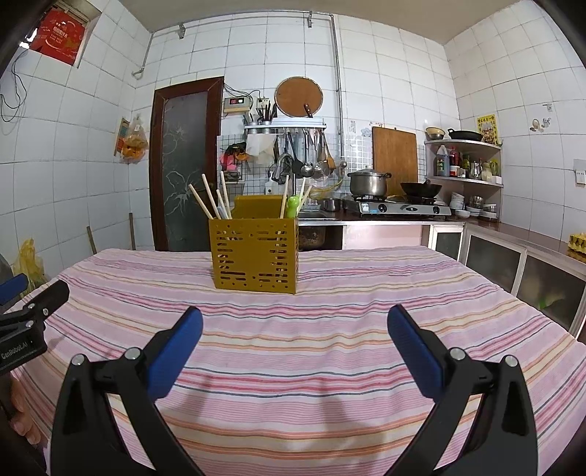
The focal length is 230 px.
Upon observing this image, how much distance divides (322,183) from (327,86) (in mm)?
824

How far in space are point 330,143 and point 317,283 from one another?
145.4 centimetres

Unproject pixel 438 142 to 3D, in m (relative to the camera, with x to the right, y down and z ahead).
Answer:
(1.245, -0.835, 1.513)

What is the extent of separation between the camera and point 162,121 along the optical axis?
1.472 m

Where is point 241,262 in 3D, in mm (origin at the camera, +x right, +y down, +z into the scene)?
(-90, 38, 382)

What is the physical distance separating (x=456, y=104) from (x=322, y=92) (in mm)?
1492

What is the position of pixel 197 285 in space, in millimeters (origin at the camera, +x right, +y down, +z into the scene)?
(-182, 86, 393)

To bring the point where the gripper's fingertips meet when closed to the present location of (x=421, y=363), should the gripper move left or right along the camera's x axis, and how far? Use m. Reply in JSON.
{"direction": "right", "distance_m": 0.049}

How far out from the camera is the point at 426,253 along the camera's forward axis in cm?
53.4

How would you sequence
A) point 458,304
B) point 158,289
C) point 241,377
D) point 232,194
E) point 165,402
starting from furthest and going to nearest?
point 232,194
point 158,289
point 458,304
point 241,377
point 165,402

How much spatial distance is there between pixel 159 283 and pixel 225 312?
18.5 cm

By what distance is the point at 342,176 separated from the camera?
1623 mm

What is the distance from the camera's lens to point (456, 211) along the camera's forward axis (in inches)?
57.60

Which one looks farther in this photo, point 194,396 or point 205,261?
point 205,261

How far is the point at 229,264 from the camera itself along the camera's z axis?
38.5cm

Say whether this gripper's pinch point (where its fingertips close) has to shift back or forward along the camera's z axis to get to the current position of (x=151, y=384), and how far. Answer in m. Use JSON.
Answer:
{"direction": "back", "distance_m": 0.076}

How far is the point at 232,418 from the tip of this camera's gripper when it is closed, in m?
0.125

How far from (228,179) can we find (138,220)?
38.25 inches

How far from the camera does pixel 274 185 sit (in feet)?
5.195

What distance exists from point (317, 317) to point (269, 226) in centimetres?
16.2

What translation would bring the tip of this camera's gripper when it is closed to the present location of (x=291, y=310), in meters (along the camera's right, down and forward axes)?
(-0.004, 0.065, 0.188)

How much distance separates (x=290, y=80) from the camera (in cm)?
144.3

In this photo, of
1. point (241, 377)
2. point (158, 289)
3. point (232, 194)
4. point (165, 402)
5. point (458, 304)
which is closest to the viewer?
point (165, 402)

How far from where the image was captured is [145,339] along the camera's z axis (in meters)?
0.227

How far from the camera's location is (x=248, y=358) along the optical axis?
0.221 m

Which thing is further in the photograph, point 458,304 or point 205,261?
point 205,261

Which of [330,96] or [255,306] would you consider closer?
[255,306]
